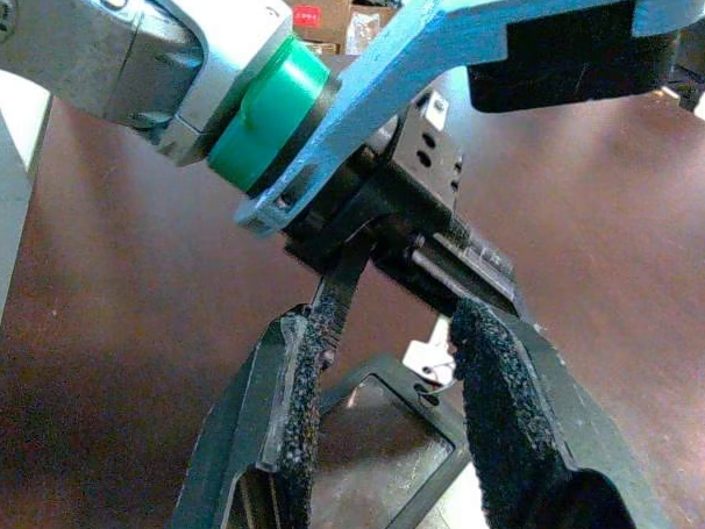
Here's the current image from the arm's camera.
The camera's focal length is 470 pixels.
- point (x=68, y=267) distance from viewpoint: 10.8 inches.
- depth offset point (x=635, y=372) relative to point (x=246, y=214): 4.7 inches.
- point (x=482, y=363) depth estimate: 3.6 inches.
- depth to point (x=440, y=404): 9.0 inches.
- point (x=431, y=408) camera distance: 8.8 inches.
- camera depth of point (x=66, y=7): 4.3 inches.
